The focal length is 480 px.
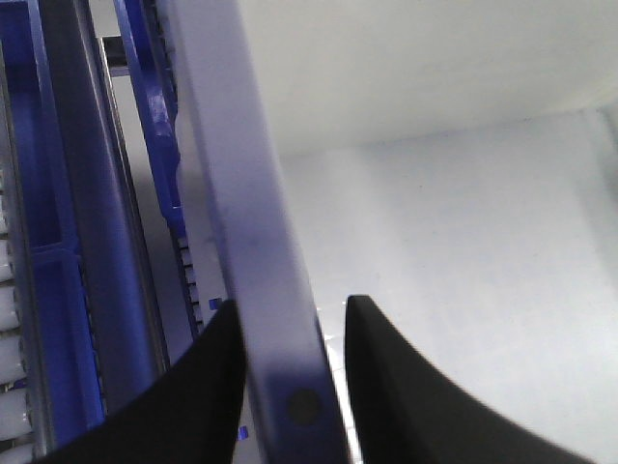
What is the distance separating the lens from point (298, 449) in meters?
0.085

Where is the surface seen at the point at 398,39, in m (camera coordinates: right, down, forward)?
(0.049, -0.085, 0.238)

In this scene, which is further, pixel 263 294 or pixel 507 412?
pixel 507 412

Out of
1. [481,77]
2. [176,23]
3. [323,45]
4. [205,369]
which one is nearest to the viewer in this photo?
[205,369]

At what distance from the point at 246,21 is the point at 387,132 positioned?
0.166 m

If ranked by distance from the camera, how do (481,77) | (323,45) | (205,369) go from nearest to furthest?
(205,369) → (323,45) → (481,77)

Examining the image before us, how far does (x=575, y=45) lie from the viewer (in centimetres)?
28.7

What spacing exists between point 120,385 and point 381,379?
25.7 centimetres

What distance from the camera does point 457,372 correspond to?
1.021 ft

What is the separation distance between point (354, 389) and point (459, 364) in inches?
9.23

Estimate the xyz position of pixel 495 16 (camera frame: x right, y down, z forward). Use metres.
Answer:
(0.098, -0.096, 0.239)

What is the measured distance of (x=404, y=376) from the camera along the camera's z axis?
8.2 cm

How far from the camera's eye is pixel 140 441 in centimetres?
6.4

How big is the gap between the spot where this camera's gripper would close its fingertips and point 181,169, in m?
0.113

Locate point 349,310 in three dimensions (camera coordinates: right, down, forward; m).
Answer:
(0.012, 0.023, 0.112)

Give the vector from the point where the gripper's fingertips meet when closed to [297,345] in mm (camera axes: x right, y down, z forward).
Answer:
(0, -5, -29)

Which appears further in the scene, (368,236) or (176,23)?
(368,236)

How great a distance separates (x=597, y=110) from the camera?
0.395m

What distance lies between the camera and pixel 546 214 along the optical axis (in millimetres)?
363

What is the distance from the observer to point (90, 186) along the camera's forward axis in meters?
0.332

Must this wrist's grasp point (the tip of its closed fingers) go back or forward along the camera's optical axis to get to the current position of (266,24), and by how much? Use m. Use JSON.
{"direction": "forward", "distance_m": 0.082}

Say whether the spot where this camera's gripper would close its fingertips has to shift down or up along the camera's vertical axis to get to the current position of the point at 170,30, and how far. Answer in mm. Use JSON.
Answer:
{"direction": "up", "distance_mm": 71}

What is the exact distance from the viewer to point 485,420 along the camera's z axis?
70 millimetres

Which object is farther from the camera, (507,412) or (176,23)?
(507,412)

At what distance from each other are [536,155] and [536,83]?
73 millimetres
